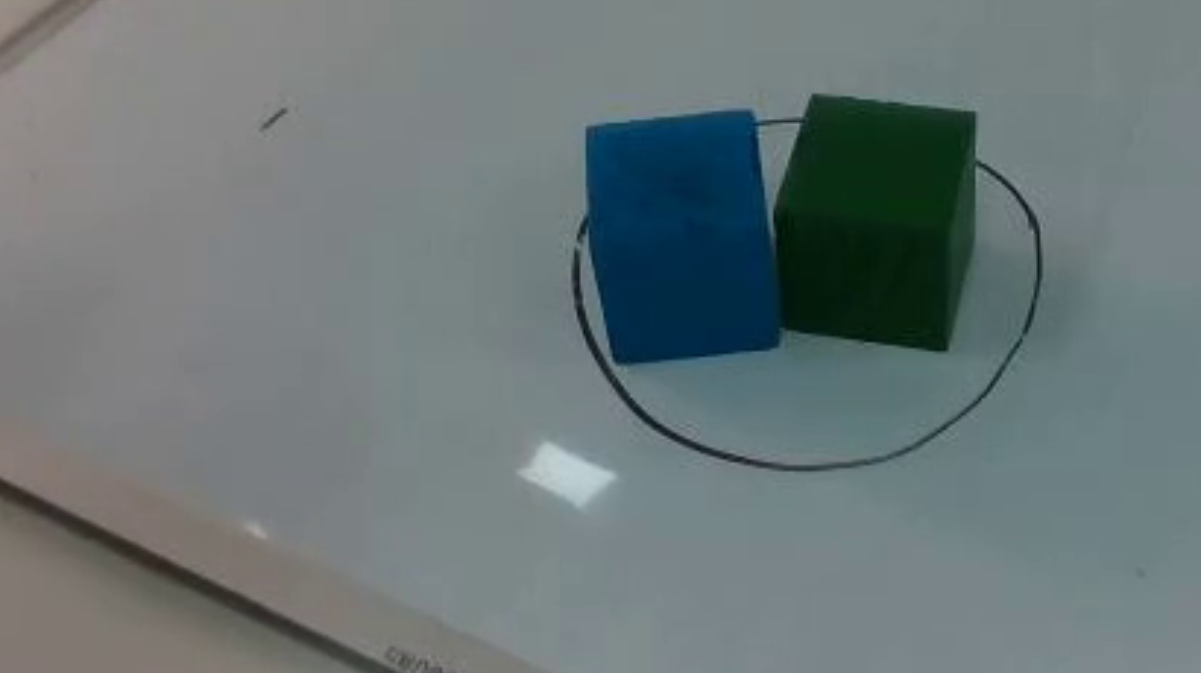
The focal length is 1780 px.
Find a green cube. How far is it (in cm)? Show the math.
Pixel: (877, 200)
Edges: (859, 337), (890, 105)
Size in pixels = √((890 − 859)² + (337 − 105)²) = 234 px
True size ≈ 6.6 cm
Depth = focal length × true size / size in pixels = 1780 × 6.6 / 234 = 50.2 cm
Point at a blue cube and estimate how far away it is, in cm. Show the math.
Pixel: (675, 182)
Edges: (667, 117), (693, 355)
Size in pixels = √((693 − 667)² + (355 − 117)²) = 239 px
True size ≈ 6.8 cm
Depth = focal length × true size / size in pixels = 1780 × 6.8 / 239 = 50.6 cm
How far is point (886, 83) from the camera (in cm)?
59.8
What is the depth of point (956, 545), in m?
0.47
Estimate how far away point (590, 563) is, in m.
0.47
